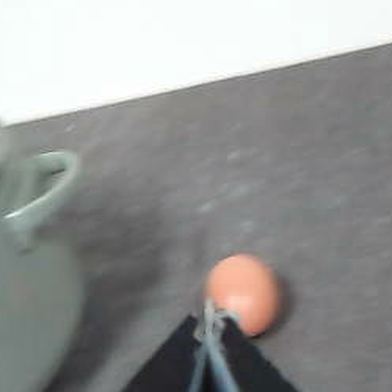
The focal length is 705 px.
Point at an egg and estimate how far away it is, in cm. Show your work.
Position in the image: (245, 292)
Edge pixels: (212, 270), (278, 314)
Apparent span = sqrt((278 - 212)**2 + (314 - 270)**2) = 79 px
Real span ~ 4.8 cm
Depth = focal length * real span / apparent span = 705 * 4.8 / 79 = 42.8 cm
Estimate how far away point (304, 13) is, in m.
0.76
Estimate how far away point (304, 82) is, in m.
0.72
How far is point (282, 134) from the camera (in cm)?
63.5
